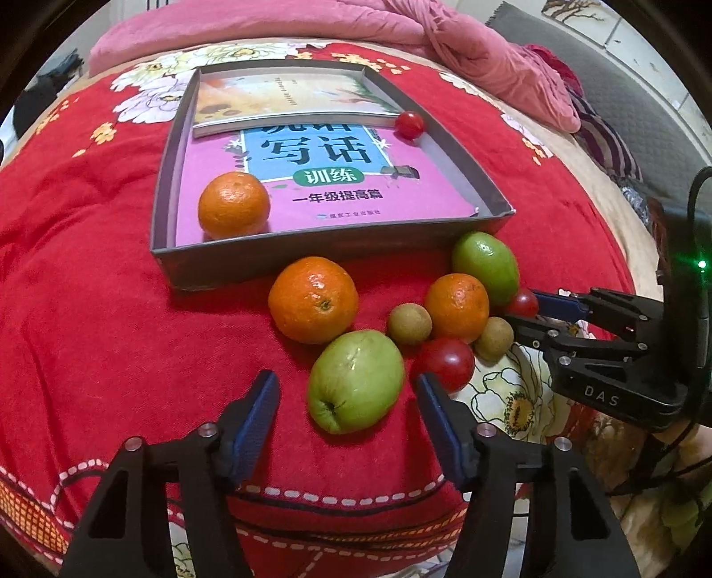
**The direction from the small tomato @ (410, 124) to the green apple in the image: down or up?**
down

**Would the gripper, opening to 4 inches, be too small for the green apple? Write 1 for yes and 0 for no.**
0

**Which way does the small tomato @ (410, 124) need to move relative to the camera to reach the grey box @ (309, 243), farther or closer?**
closer

**which direction in depth does the small tomato @ (410, 124) travel to get to the green apple: farther from the camera or closer to it?**
closer

